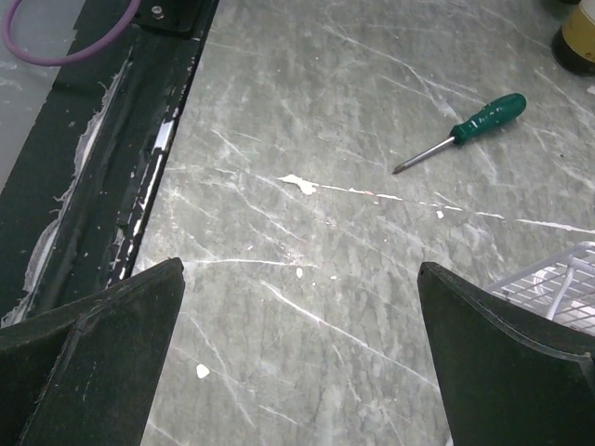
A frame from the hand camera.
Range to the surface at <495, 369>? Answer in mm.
83 millimeters.
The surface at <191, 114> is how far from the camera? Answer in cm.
39.0 centimeters.
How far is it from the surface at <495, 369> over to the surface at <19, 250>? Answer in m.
0.357 meters.
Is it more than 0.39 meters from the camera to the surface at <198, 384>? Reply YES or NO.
NO.
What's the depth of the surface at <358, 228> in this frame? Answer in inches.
14.1 inches.
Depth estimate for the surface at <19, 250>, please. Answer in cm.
32.6 centimeters.
